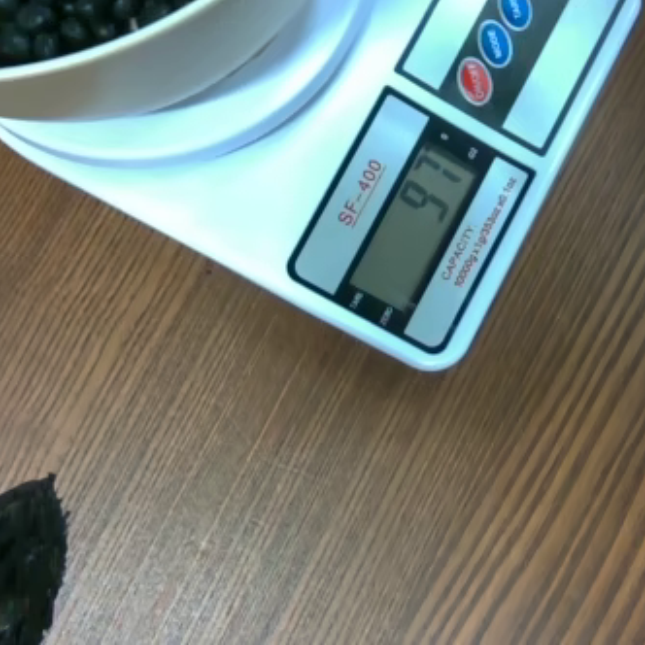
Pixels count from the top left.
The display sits 12.3 cm from the gripper's fingertips.
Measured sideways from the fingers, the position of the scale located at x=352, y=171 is 0.6 cm to the left.
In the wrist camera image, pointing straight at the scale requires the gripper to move up.
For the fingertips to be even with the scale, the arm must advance 12.4 cm.
